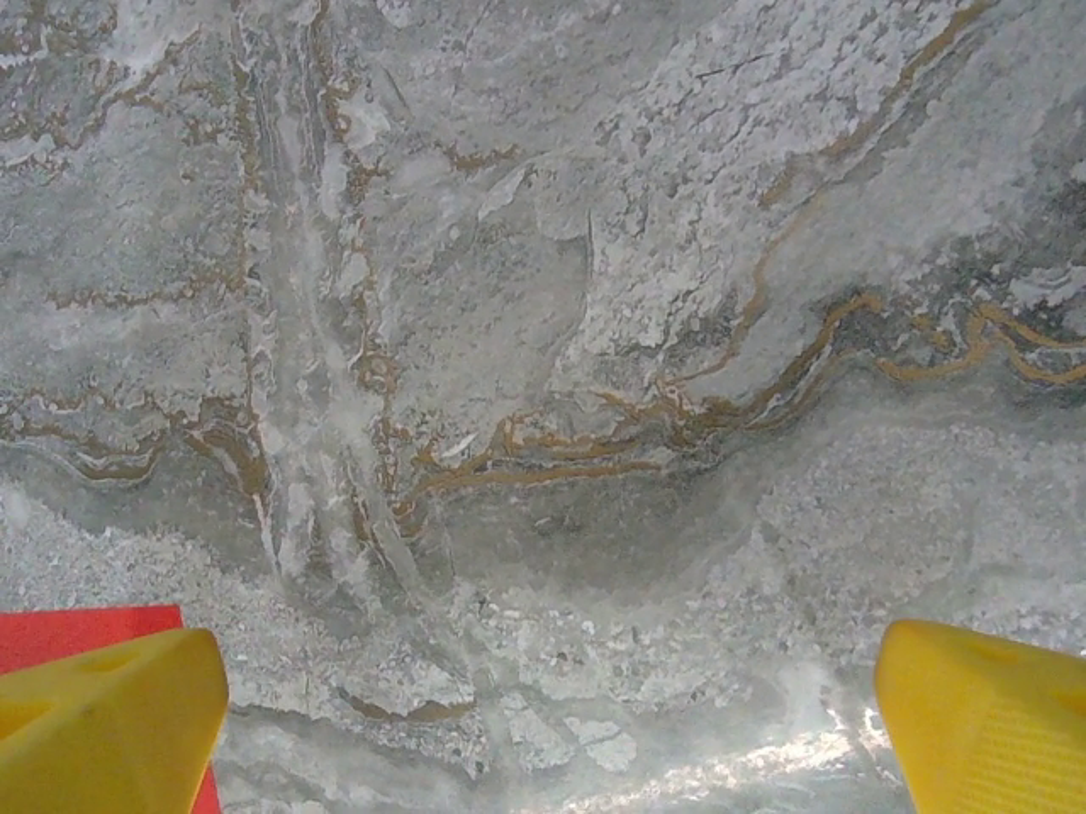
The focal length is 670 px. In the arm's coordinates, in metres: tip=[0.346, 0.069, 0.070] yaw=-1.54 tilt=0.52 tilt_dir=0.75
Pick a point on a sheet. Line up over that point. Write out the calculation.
Sheet: pixel (70, 633)
Going straight down, the gripper lands at: (640, 555)
Gap right in the picture ≈ -0.183 m
Gap up in the picture ≈ -0.039 m
Picture right, in the arm's axes = (cos(yaw), sin(yaw)) = (cos(-1.54), sin(-1.54)) = (0.031, -1.000)
Picture up, in the arm's axes = (-sin(yaw), cos(yaw)) = (1.000, 0.031)
Move = gap right * picture right + gap up * picture up = -0.183 * (0.031, -1.000) + (-0.039) * (1.000, 0.031) = (-0.045, 0.182) m
New position = tip + move = (0.346, 0.069) + (-0.045, 0.182) = (0.301, 0.251) m
Distance to move = sqrt((-0.045)^2 + 0.182^2) = 0.187 m
Lined up before the move (within 0.02 m)? 0.187 >= 0.02, so no
